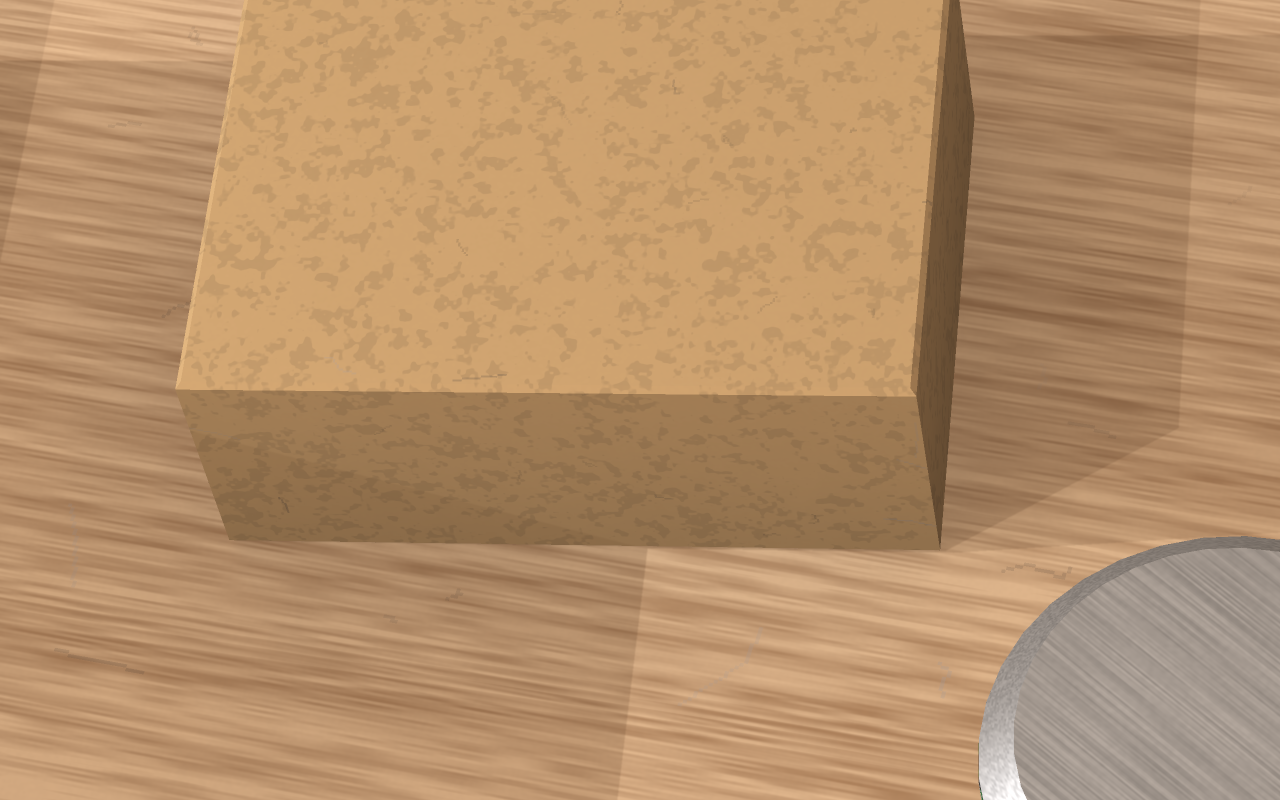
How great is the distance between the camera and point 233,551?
74.2cm

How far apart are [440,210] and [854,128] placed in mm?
57

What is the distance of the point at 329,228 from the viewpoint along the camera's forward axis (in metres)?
0.722

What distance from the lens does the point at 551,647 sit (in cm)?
72.6

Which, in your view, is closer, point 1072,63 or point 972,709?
point 972,709

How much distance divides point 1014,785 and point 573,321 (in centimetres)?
17.2

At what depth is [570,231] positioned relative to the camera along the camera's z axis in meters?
0.716

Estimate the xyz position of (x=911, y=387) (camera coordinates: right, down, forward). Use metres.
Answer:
(0.036, -0.002, 0.695)

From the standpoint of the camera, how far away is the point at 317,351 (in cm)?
71.0

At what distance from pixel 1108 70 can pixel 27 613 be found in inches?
6.88

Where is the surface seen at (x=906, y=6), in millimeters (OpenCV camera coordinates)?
(37, -54, 730)

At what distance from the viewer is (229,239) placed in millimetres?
723

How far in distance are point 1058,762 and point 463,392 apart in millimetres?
172

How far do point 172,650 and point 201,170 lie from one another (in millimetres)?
83

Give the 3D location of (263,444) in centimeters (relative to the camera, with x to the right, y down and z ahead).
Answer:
(-5.1, 0.6, 72.0)

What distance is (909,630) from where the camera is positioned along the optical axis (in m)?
0.720

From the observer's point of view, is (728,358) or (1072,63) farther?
(1072,63)

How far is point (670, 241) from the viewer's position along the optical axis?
2.340 ft

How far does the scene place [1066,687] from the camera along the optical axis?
55.6cm
